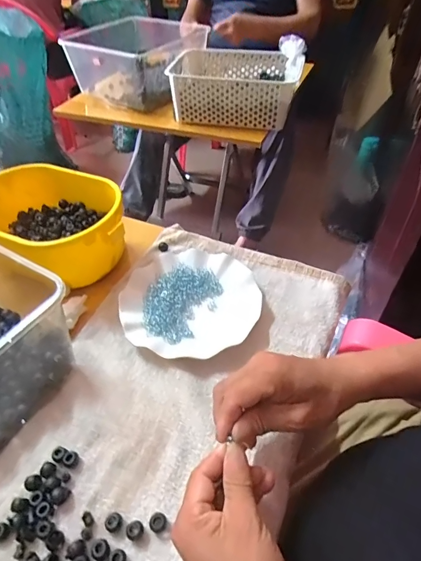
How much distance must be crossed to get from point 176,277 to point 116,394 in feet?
0.595

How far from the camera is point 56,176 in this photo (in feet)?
1.889

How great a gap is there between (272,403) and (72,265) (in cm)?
31.7

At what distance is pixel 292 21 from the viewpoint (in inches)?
57.55

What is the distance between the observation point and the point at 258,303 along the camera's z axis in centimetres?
47.1

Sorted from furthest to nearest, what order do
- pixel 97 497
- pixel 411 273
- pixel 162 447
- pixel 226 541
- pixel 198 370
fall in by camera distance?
pixel 411 273
pixel 198 370
pixel 162 447
pixel 97 497
pixel 226 541

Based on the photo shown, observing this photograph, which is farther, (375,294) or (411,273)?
(375,294)

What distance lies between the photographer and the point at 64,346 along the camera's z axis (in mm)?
389

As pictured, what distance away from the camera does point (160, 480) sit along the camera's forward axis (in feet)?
1.133

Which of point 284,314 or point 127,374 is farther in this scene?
point 284,314

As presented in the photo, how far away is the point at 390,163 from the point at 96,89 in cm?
96.5

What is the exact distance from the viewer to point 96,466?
35.6 cm

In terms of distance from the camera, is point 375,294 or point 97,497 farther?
point 375,294

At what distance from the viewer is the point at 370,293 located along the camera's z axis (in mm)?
1102

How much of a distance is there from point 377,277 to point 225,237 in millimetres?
519

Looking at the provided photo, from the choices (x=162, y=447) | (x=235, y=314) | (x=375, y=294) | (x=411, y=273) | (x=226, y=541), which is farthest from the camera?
(x=375, y=294)

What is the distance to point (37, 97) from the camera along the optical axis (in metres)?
1.487

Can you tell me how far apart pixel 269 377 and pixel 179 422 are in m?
0.145

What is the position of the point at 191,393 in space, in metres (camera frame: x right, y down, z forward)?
(-0.022, 0.129, 0.407)

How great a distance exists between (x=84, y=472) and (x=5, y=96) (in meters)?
1.523

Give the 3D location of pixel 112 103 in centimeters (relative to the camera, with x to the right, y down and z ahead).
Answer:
(-27.7, -49.4, 104.0)

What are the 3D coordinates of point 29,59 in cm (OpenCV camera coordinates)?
(-66.7, -81.1, 136.8)

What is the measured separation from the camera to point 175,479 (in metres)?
0.346
